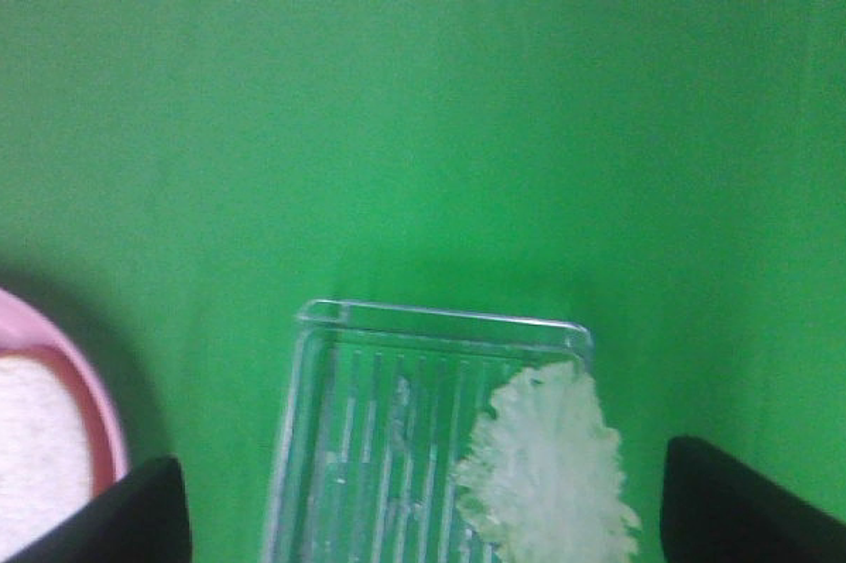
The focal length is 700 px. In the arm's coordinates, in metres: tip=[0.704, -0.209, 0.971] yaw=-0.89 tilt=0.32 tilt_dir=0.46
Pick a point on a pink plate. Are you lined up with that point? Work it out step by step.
Pink plate: at (2, 323)
Where the gripper would land: (371, 350)
Error right in the image ≈ -0.167 m
Error up in the image ≈ 0.014 m
Image right, in the arm's axes = (cos(yaw), sin(yaw)) = (cos(-0.89), sin(-0.89)) = (0.629, -0.777)
Image up, in the arm's axes = (-sin(yaw), cos(yaw)) = (0.777, 0.629)
Move = error right · image right + error up · image up = -0.167 · (0.629, -0.777) + 0.014 · (0.777, 0.629) = (-0.094, 0.139) m
New position = tip + move = (0.704, -0.209) + (-0.094, 0.139) = (0.610, -0.070) m
Length of the move = √((-0.094)² + 0.139²) = 0.168 m
Lined up (within 0.02 m)? 0.168 ≥ 0.02, so no
